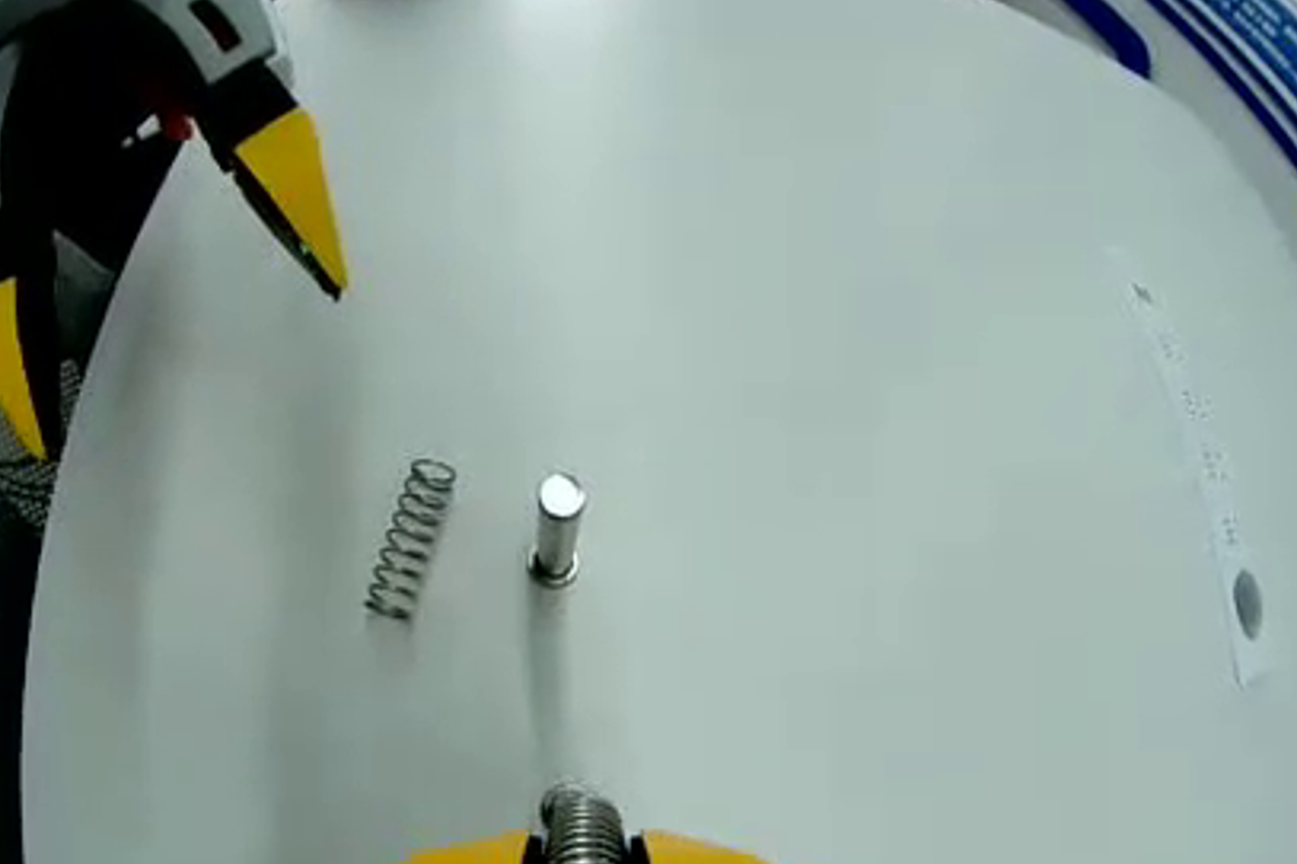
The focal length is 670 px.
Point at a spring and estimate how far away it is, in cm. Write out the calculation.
Pixel: (431, 479)
Endpoints: (386, 613), (436, 462)
Span in pixels = √((436 - 386)² + (613 - 462)²) = 159 px
True span ≈ 5.4 cm
Depth = focal length · true span / span in pixels = 670 · 5.4 / 159 = 22.8 cm
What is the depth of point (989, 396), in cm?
26.2
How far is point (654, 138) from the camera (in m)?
0.299
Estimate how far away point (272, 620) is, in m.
0.201
